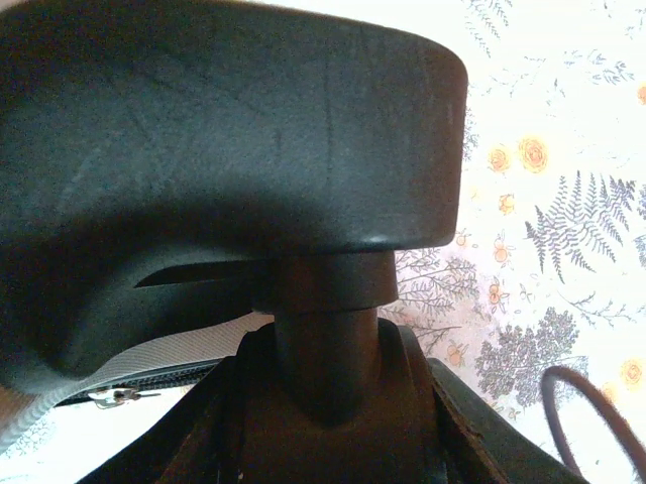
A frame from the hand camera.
Depth estimate for the point at 97,149, please. Give it in mm.
=> 54
How far is the point at 64,212 from me, looking through this camera in mm?
=> 55
How far away from the viewer does the black stem at pixel 333,334 sit in mm?
=> 72
